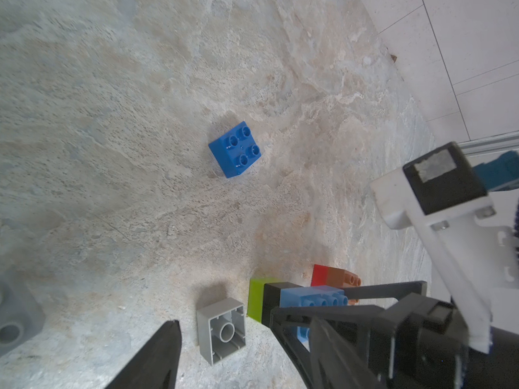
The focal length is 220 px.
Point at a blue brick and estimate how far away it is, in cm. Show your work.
Pixel: (234, 149)
Edge pixels: (218, 163), (254, 139)
Span in the image = √((254 − 218)² + (163 − 139)²) = 43 px
True span ≈ 3.5 cm
Distance = focal length × true span ÷ span in the image = 220 × 3.5 ÷ 43 = 17.9 cm
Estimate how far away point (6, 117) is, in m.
0.107
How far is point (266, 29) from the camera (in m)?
0.224
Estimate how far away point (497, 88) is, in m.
0.482
